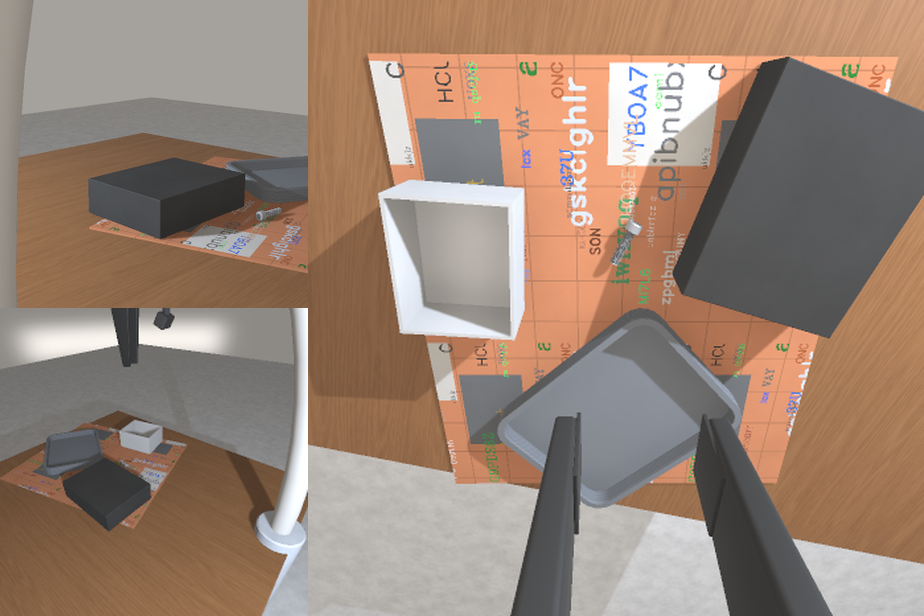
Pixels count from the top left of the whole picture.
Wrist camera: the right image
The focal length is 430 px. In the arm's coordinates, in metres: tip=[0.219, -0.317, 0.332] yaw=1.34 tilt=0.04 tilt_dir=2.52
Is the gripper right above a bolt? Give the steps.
Bolt: pixel (625, 241)
Spot straight below the gripper: (605, 197)
Gap right in the image ≈ 0.017 m
Gap up in the image ≈ -0.032 m
Image right, in the arm's axes = (cos(yaw), sin(yaw)) = (cos(1.34), sin(1.34)) = (0.229, 0.973)
Image up, in the arm's axes = (-sin(yaw), cos(yaw)) = (-0.973, 0.229)
Move = gap right × image right + gap up × image up = 0.017 × (0.229, 0.973) + (-0.032) × (-0.973, 0.229) = (0.035, 0.009) m
Target = tip + move = (0.219, -0.317) + (0.035, 0.009) = (0.254, -0.308) m
Distance to move = √(0.035² + 0.009²) = 0.036 m
Lined up (within 0.02 m)? 0.036 ≥ 0.02, so no
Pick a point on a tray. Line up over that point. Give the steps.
Tray: pixel (621, 406)
Spot straight below the gripper: (605, 197)
Gap right in the image ≈ 0.021 m
Gap up in the image ≈ -0.206 m
Image right, in the arm's axes = (cos(yaw), sin(yaw)) = (cos(1.34), sin(1.34)) = (0.229, 0.973)
Image up, in the arm's axes = (-sin(yaw), cos(yaw)) = (-0.973, 0.229)
Move = gap right × image right + gap up × image up = 0.021 × (0.229, 0.973) + (-0.206) × (-0.973, 0.229) = (0.205, -0.027) m
Target = tip + move = (0.219, -0.317) + (0.205, -0.027) = (0.424, -0.344) m
Distance to move = √(0.205² + (-0.027)²) = 0.207 m
Already lined up (within 0.02 m)? 0.207 ≥ 0.02, so no
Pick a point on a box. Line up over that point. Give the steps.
Box: pixel (810, 196)
Spot straight below the gripper: (605, 197)
Gap right in the image ≈ 0.139 m
Gap up in the image ≈ 0.011 m
Image right, in the arm's axes = (cos(yaw), sin(yaw)) = (cos(1.34), sin(1.34)) = (0.229, 0.973)
Image up, in the arm's axes = (-sin(yaw), cos(yaw)) = (-0.973, 0.229)
Move = gap right × image right + gap up × image up = 0.139 × (0.229, 0.973) + 0.011 × (-0.973, 0.229) = (0.021, 0.138) m
Target = tip + move = (0.219, -0.317) + (0.021, 0.138) = (0.240, -0.179) m
Distance to move = √(0.021² + 0.138²) = 0.140 m
Already lined up (within 0.02 m)? 0.140 ≥ 0.02, so no
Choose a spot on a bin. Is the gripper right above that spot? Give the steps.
Bin: pixel (456, 258)
Spot straight below the gripper: (605, 197)
Gap right in the image ≈ -0.124 m
Gap up in the image ≈ -0.050 m
Image right, in the arm's axes = (cos(yaw), sin(yaw)) = (cos(1.34), sin(1.34)) = (0.229, 0.973)
Image up, in the arm's axes = (-sin(yaw), cos(yaw)) = (-0.973, 0.229)
Move = gap right × image right + gap up × image up = -0.124 × (0.229, 0.973) + (-0.050) × (-0.973, 0.229) = (0.020, -0.132) m
Target = tip + move = (0.219, -0.317) + (0.020, -0.132) = (0.239, -0.449) m
Distance to move = √(0.020² + (-0.132)²) = 0.134 m
Lined up (within 0.02 m)? 0.134 ≥ 0.02, so no
